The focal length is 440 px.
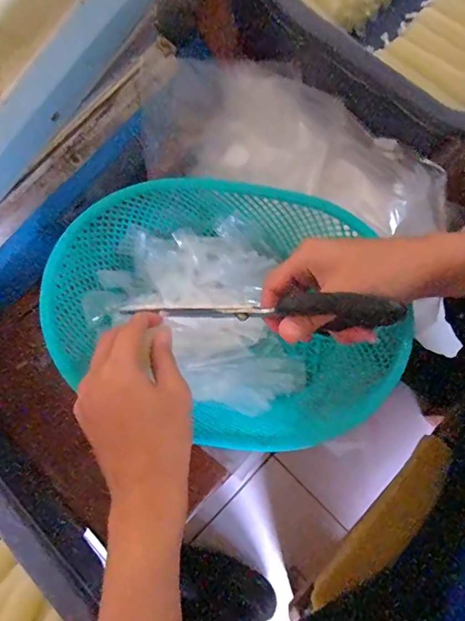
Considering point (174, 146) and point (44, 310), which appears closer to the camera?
point (44, 310)

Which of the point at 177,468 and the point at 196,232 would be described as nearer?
the point at 177,468

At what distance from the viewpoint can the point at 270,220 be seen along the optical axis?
42.9 cm

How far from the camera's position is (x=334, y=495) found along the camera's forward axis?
2.347ft

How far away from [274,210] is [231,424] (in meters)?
0.203

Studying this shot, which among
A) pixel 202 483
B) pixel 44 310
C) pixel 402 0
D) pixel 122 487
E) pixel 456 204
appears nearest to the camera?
pixel 122 487

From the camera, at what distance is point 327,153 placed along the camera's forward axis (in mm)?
434

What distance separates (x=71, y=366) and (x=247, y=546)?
0.481m

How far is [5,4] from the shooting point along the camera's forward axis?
1.558 ft

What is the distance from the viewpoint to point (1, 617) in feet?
1.282

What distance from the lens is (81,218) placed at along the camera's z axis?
40.0 centimetres

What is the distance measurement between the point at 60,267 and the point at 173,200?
0.399 ft

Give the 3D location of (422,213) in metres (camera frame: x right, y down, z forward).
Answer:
(0.194, -0.099, 0.449)

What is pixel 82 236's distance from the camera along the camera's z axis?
402mm

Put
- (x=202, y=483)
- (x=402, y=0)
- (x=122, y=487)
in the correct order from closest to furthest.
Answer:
(x=122, y=487), (x=402, y=0), (x=202, y=483)

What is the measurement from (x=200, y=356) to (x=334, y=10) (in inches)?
16.58

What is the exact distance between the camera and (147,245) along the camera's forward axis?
17.20 inches

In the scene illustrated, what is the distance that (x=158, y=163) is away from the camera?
48.0 centimetres

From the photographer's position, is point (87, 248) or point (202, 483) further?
point (202, 483)

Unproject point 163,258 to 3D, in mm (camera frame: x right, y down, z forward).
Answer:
(-70, -52, 441)

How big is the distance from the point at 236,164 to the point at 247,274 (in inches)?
4.73

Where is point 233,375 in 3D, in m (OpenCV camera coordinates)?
(0.001, 0.063, 0.430)

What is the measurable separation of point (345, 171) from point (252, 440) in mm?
276
